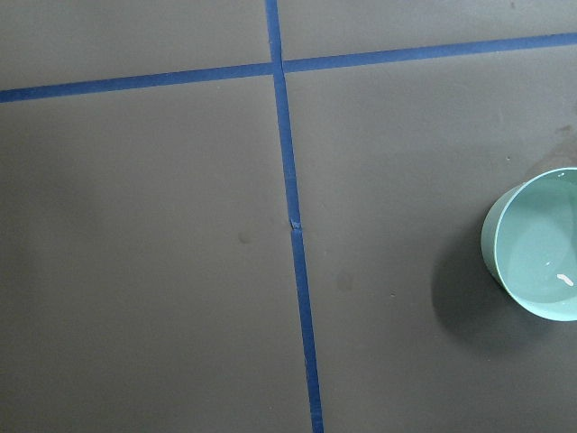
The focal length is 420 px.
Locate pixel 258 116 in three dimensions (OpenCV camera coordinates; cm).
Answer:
(-2.6, -8.5, 35.0)

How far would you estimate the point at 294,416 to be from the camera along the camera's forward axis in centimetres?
36.3

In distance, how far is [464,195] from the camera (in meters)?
0.359

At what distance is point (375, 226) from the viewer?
0.358 metres

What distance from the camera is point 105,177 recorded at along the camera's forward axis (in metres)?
0.347

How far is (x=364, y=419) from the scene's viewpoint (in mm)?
365

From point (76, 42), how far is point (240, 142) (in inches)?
6.12

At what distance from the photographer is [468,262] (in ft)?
1.188

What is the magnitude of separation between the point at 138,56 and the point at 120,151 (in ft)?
0.259

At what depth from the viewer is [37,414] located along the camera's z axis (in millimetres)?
355

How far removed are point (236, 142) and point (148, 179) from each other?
8.0 cm

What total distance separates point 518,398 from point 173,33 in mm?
431

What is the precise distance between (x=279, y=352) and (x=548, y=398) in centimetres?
24.3

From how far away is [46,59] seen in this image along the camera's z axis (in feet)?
1.120

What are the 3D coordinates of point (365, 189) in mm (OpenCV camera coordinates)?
(65, -25, 356)

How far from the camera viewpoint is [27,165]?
1.131 feet

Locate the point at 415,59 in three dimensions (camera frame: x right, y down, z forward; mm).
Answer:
(106, -134, 352)

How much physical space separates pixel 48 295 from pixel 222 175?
0.177 m
